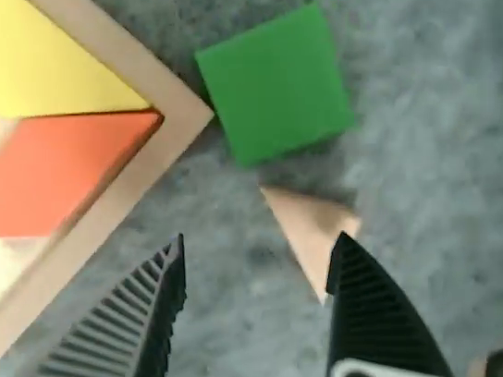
- From the camera's view, can you rule out the orange parallelogram being to the left of the tan triangle located at x=312, y=233?
- no
- Which word wrongly describes where the green square is relative to the yellow triangle located at x=17, y=62, left or right?
- left
- Listing them right to left as the camera sees them, which should I name first, the orange parallelogram or the tan triangle located at x=312, y=233?
- the tan triangle
- If a strip of tape covers one side edge of the picture far enough to hide the green square but not the yellow triangle located at x=17, y=62, which edge is it on: right or left?
- right
